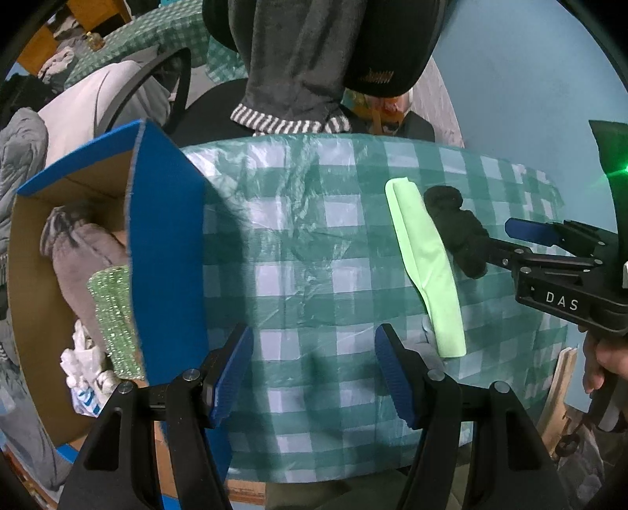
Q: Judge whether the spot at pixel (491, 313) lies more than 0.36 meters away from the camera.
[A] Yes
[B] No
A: [B]
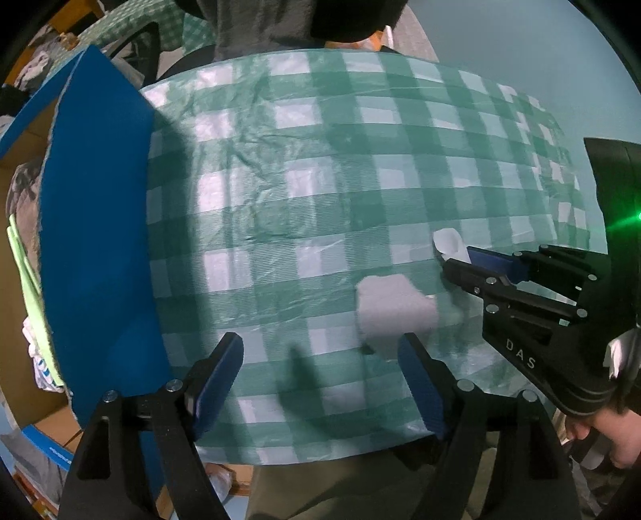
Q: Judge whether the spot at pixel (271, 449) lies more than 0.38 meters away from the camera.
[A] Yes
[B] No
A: [B]
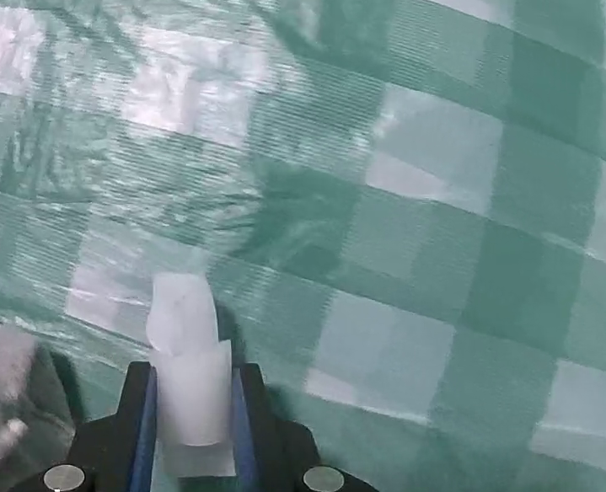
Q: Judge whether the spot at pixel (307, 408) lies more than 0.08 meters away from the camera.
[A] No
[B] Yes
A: [B]
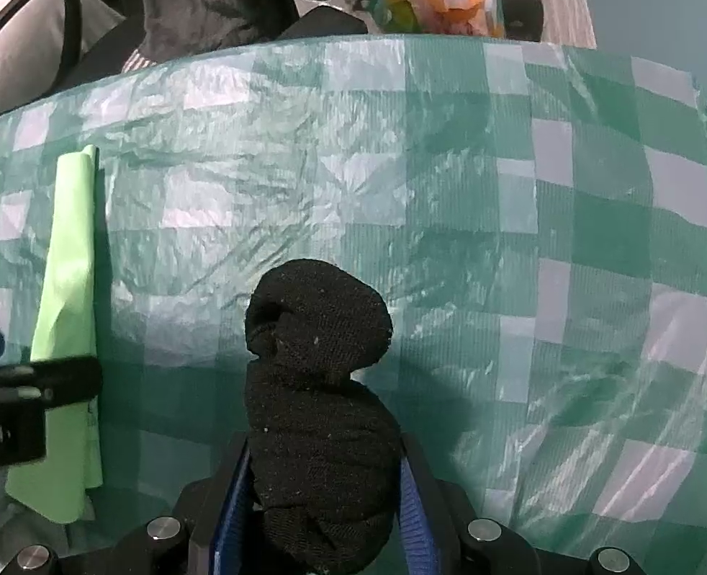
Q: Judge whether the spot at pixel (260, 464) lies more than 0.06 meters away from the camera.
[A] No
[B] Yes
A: [B]
